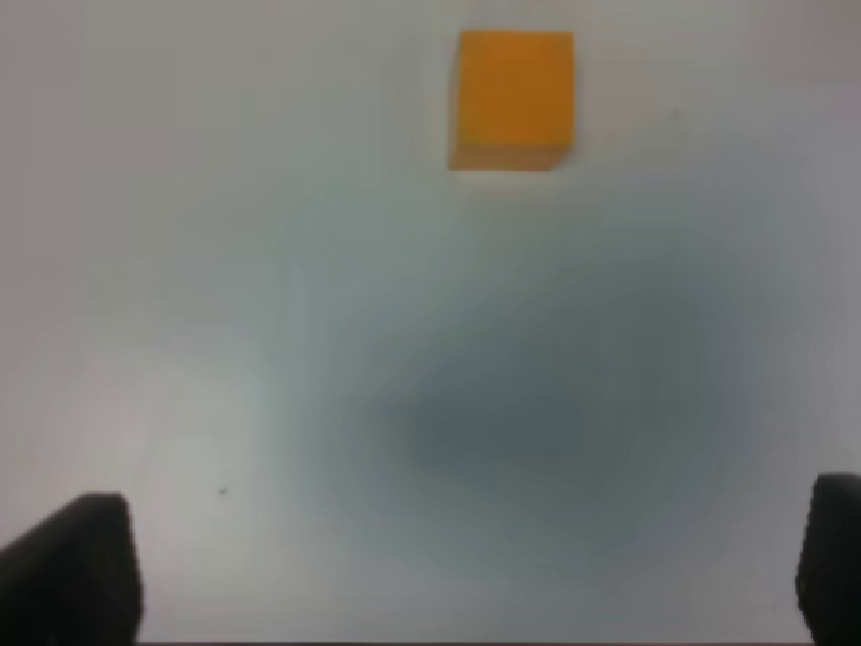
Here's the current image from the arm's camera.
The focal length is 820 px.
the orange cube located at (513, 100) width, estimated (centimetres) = 4.3
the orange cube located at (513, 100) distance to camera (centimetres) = 29.0
